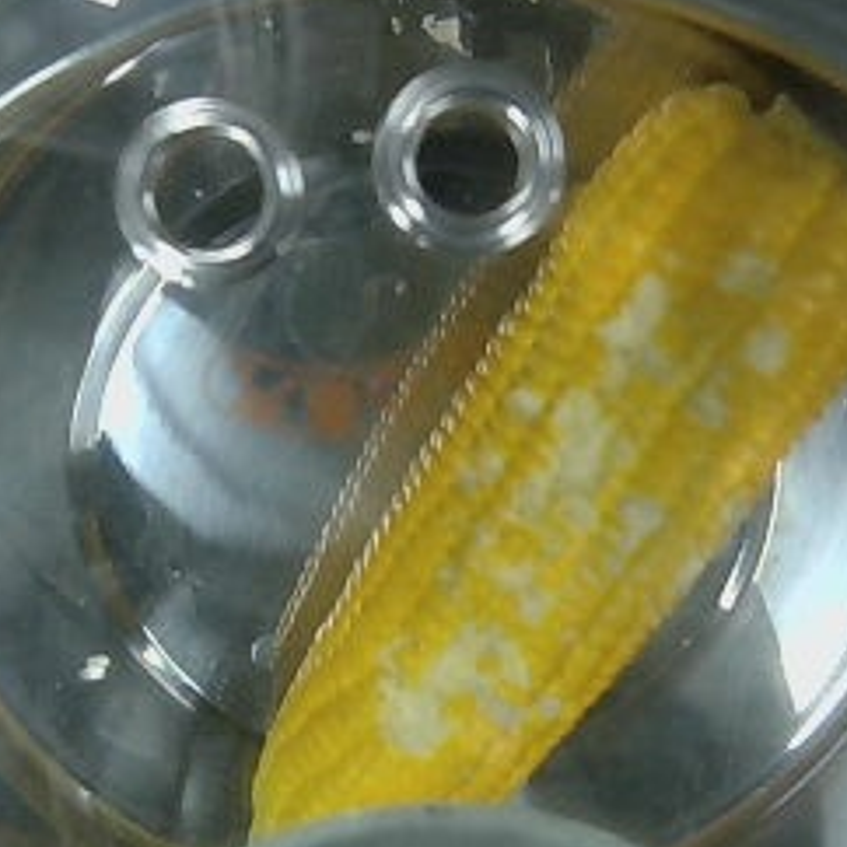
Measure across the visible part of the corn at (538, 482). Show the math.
Physical span ≈ 4.7 cm
Endpoints: (443, 419), (688, 582)
Span in pixels = √((688 − 443)² + (582 − 419)²) = 294 px
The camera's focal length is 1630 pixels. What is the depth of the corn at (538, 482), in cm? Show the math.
Distance from the camera = focal length × physical span ÷ span in pixels = 1630 × 4.7 ÷ 294 = 26.1 cm
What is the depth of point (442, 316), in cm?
28.5
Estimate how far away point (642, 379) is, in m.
0.247
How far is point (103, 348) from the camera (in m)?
0.287
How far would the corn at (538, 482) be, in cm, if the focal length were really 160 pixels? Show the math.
Distance from the camera = focal length × physical span ÷ span in pixels = 160 × 4.7 ÷ 294 = 2.6 cm
